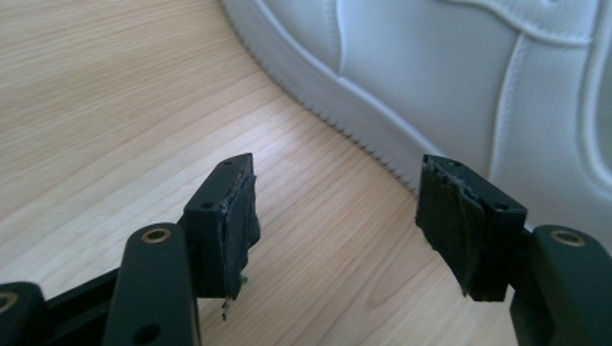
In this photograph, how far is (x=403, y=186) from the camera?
172mm

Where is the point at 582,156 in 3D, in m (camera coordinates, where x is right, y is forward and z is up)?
(0.095, 0.107, 0.006)

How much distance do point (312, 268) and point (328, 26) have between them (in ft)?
0.356

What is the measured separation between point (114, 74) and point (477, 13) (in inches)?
6.11

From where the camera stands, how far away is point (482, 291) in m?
0.078

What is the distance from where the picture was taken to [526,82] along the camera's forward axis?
10.7 centimetres

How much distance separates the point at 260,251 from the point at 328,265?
0.032m

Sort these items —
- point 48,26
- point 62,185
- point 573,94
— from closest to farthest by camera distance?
point 573,94
point 62,185
point 48,26

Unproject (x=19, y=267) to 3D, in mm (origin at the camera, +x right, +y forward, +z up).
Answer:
(-102, 111, -34)

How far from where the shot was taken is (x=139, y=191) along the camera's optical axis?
0.131 metres

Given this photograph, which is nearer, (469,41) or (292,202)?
(469,41)

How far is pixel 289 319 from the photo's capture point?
130mm

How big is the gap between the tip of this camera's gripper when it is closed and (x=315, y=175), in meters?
0.046

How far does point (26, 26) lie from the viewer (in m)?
0.142

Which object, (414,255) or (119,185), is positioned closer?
(119,185)

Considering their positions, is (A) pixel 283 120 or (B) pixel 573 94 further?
(A) pixel 283 120

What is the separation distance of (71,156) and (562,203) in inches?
7.67

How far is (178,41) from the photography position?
163 mm

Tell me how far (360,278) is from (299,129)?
80 millimetres

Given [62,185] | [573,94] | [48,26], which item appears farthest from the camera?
[48,26]

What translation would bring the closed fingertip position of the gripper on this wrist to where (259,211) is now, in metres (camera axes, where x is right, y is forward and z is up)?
(-0.031, 0.030, -0.010)

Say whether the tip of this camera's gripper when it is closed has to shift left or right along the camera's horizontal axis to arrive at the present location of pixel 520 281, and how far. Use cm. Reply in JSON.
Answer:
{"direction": "right", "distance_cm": 3.9}

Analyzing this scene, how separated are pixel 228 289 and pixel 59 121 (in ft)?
0.372

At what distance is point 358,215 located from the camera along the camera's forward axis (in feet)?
0.516

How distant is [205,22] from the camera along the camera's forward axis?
0.566 ft

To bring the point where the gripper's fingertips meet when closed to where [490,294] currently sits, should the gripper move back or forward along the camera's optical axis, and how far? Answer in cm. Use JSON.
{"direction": "back", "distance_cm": 3.6}

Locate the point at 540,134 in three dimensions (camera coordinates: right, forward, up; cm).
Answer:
(8.3, 11.0, 1.4)
